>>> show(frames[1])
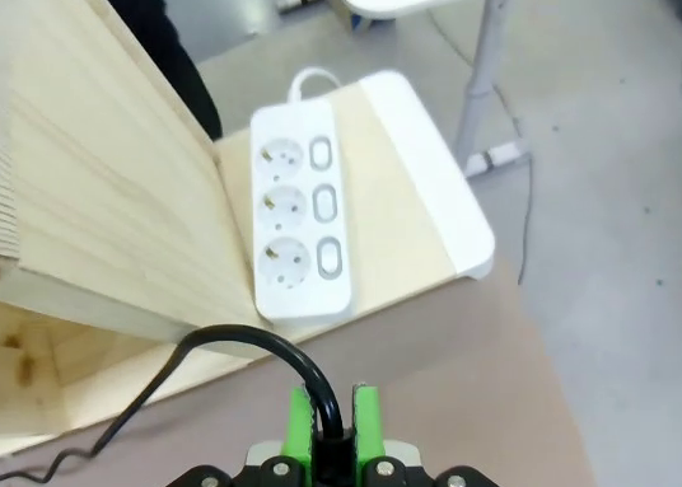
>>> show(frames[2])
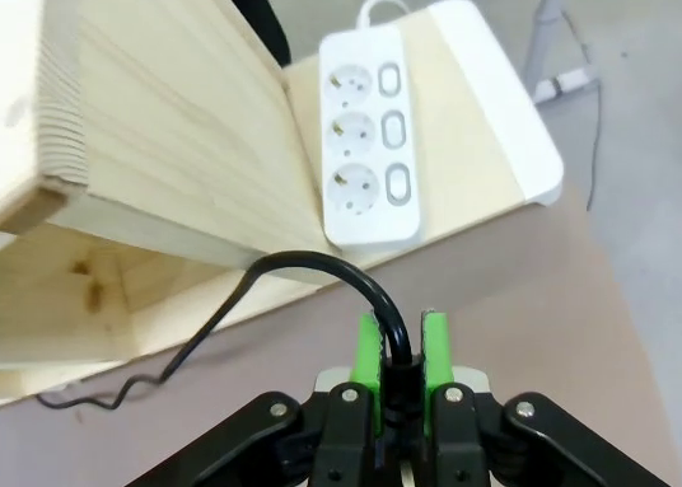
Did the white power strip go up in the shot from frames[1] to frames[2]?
yes
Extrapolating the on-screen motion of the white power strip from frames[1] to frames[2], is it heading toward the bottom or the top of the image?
the top
